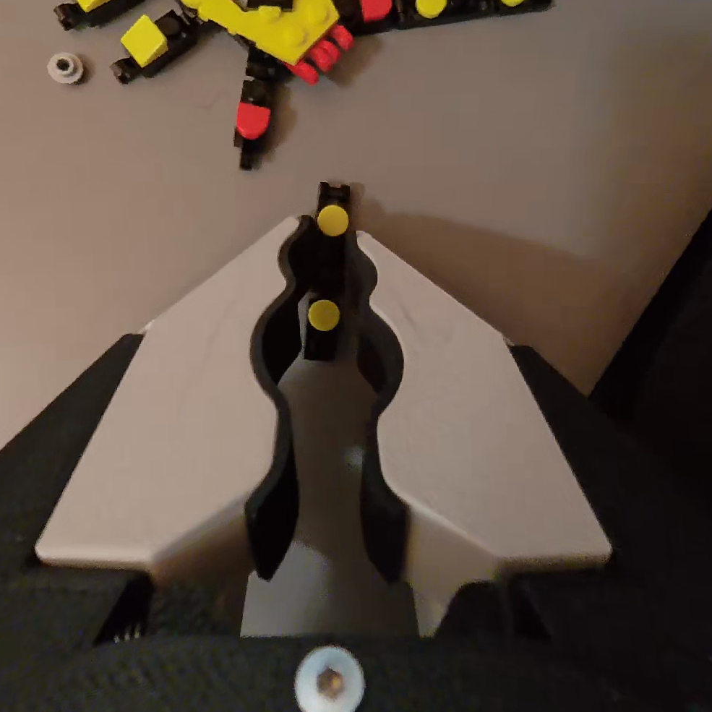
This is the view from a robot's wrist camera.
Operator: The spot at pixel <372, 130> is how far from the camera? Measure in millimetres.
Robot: 155 millimetres
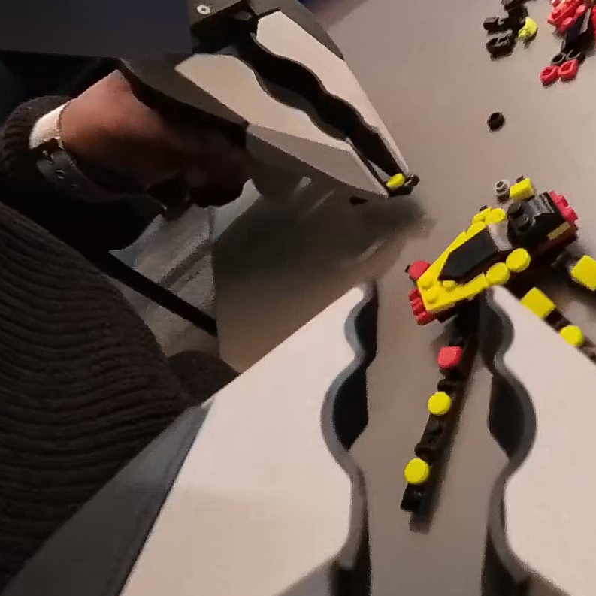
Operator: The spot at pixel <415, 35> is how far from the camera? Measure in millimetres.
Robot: 373 millimetres
